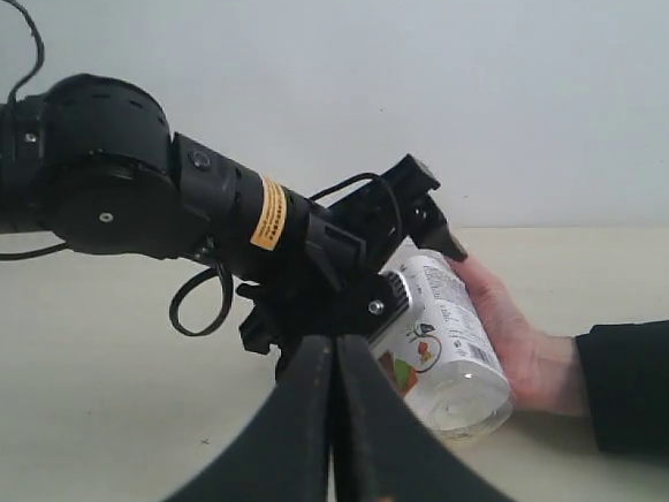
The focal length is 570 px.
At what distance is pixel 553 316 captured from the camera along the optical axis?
56.4cm

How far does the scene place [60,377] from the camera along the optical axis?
0.609 m

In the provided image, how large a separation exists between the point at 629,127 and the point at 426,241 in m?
0.368

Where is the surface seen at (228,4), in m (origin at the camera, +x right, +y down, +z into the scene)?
(-0.129, -0.301, 0.680)

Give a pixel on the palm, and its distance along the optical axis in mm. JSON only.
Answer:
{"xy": [523, 340], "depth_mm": 417}

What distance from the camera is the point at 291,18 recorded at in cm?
66.7

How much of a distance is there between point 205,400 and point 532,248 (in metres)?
0.408

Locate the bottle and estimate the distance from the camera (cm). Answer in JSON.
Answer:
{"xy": [453, 344], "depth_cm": 36.6}

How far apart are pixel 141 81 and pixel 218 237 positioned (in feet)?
1.808

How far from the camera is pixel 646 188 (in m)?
0.654

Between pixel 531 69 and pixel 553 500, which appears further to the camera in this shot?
pixel 531 69

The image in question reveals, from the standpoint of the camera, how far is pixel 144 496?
455 mm

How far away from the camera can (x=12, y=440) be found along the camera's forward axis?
536 millimetres

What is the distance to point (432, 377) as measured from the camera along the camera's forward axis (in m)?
0.360

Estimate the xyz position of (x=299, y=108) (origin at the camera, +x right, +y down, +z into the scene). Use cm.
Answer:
(-4.5, -18.5, 72.9)

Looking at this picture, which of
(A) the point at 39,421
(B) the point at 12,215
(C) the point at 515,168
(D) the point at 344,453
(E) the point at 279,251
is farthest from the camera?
(C) the point at 515,168

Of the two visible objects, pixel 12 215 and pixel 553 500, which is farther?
pixel 553 500

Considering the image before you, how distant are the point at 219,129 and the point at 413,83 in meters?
0.283

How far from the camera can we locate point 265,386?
0.543 meters
